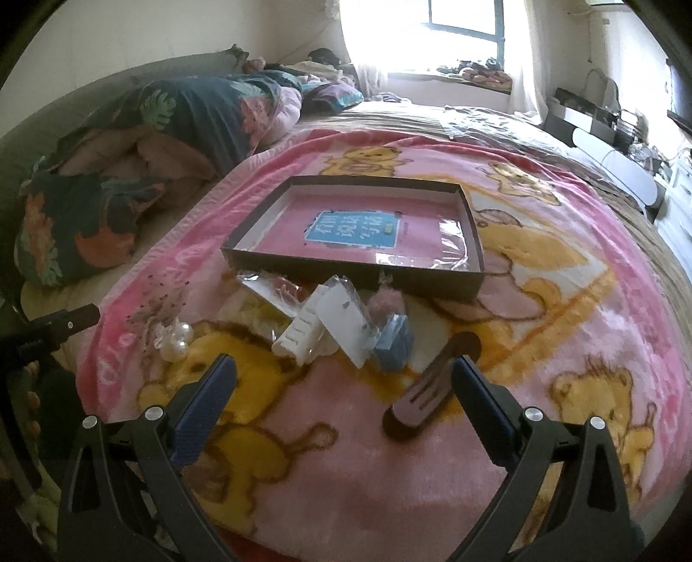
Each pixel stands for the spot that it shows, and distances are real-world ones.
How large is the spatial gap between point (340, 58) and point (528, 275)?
112.70 inches

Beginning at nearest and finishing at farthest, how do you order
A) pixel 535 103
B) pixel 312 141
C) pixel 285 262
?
pixel 285 262
pixel 312 141
pixel 535 103

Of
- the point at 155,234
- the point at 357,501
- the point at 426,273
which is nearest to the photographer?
the point at 357,501

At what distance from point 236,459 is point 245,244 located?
269mm

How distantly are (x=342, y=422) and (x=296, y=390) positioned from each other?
4.6 centimetres

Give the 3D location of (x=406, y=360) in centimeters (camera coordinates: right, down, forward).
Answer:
(5.2, 6.2, 20.6)

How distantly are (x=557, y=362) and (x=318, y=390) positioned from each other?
23.5 cm

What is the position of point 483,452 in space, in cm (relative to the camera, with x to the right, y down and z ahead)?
(10.5, 12.7, 14.9)

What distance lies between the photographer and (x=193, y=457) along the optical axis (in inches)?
2.51

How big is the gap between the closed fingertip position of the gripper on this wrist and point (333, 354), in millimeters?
99

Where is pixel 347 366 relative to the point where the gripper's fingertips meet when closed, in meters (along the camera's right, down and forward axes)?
(0.003, 0.033, 0.086)

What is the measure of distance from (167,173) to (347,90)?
1216 millimetres

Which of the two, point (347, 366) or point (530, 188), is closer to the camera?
point (347, 366)

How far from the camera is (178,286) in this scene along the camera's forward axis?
314 mm

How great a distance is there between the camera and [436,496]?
5.25 inches

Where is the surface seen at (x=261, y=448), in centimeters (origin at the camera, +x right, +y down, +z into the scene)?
(-6.3, 12.6, 16.8)

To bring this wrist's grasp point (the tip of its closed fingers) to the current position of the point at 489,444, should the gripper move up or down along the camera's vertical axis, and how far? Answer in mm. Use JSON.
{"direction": "down", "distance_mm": 18}

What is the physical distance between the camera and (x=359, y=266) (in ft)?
0.857

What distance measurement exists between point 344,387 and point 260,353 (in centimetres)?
8.5

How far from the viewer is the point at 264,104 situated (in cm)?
55.5

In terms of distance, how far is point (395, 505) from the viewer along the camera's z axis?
0.134m

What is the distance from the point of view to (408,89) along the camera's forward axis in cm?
215.2

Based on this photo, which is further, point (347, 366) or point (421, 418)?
point (347, 366)

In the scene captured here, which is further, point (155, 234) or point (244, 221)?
point (155, 234)

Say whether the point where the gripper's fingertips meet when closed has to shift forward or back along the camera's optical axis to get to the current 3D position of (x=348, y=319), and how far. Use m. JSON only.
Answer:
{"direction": "forward", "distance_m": 0.081}

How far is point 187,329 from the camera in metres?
0.237

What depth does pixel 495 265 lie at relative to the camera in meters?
0.302
